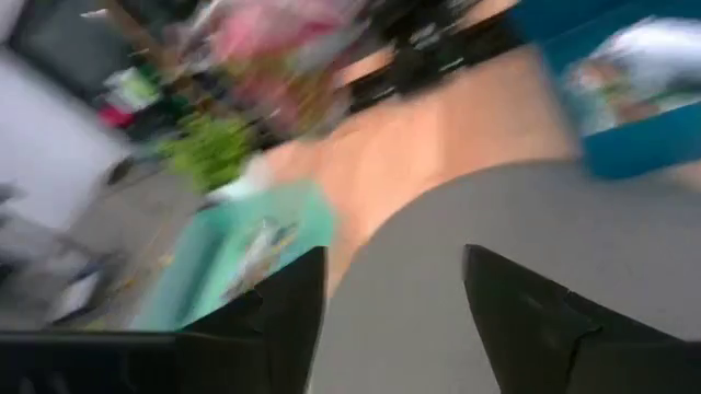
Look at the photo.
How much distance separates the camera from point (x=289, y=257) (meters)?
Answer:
0.462 m.
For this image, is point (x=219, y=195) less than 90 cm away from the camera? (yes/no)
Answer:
Yes.
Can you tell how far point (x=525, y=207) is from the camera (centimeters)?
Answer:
33.0 cm.
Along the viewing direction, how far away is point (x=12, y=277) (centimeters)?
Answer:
326.6 cm.
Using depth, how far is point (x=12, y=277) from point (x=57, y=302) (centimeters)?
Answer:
67.5 cm.
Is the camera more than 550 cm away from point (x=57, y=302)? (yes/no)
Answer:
No.
